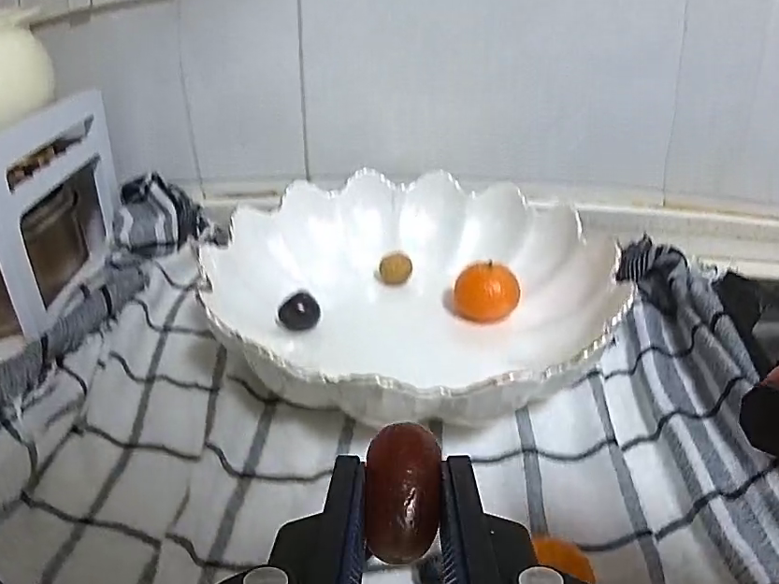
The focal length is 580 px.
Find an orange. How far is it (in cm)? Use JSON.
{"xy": [488, 292], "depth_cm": 39.7}
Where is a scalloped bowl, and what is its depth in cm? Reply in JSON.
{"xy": [384, 354], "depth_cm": 38.2}
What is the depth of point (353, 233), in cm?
47.2
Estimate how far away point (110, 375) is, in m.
0.353
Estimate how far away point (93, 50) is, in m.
0.435
